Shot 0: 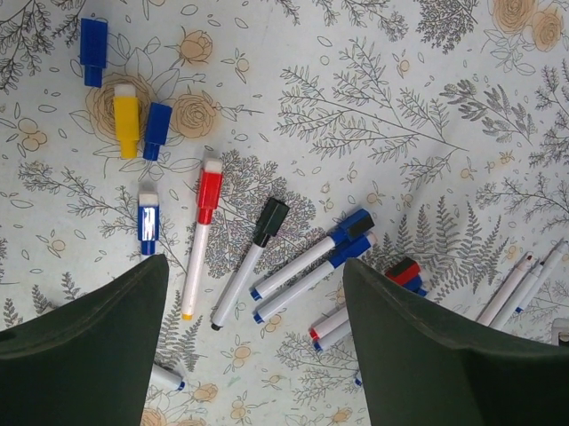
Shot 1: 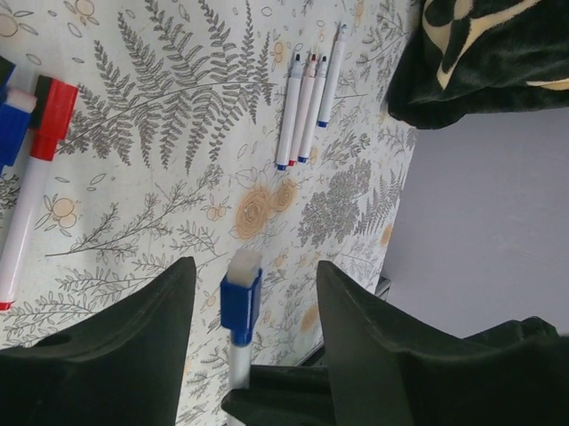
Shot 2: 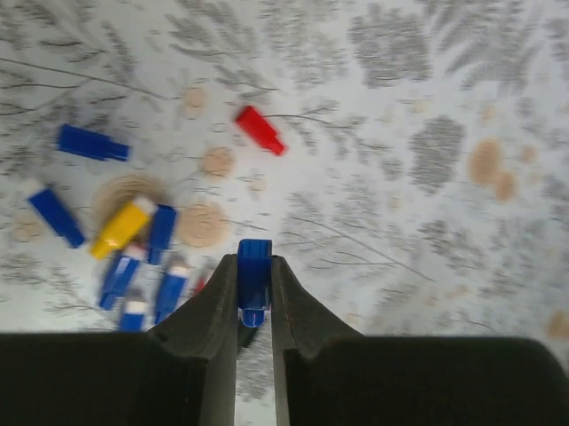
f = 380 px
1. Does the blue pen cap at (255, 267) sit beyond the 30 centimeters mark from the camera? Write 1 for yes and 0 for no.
0
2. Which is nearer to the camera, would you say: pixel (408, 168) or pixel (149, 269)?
Pixel (149, 269).
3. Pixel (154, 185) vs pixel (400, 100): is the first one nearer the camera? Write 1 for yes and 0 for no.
1
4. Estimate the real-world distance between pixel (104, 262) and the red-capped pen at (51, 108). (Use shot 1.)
9.2 centimeters.
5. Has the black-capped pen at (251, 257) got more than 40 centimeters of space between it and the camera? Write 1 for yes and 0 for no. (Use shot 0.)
0
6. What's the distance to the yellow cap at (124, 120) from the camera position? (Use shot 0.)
20.9 centimeters.
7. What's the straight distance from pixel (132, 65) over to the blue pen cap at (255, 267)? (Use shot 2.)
13.0 centimeters.
